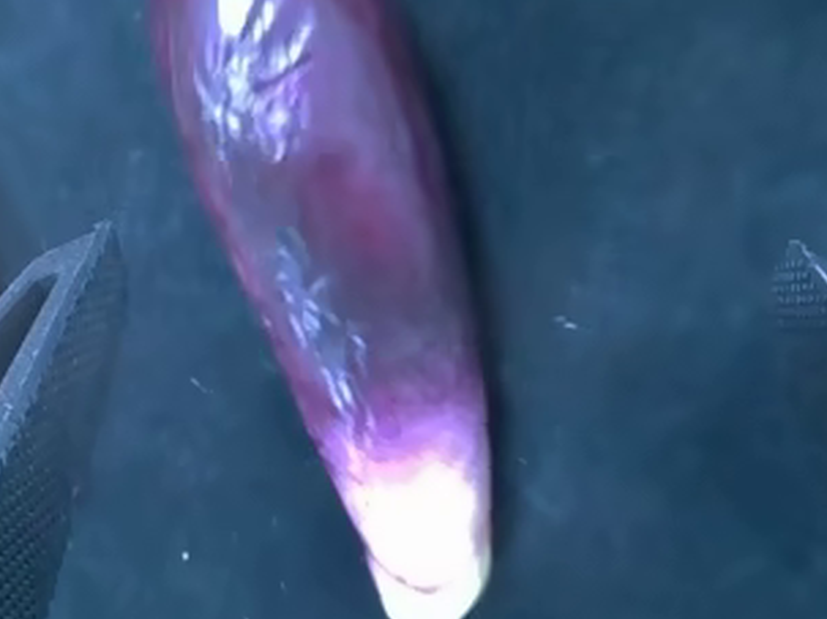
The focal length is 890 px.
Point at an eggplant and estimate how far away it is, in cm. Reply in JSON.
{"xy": [279, 42], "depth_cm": 13.9}
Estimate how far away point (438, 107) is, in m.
0.177
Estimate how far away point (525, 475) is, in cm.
20.3
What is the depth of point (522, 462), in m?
0.202
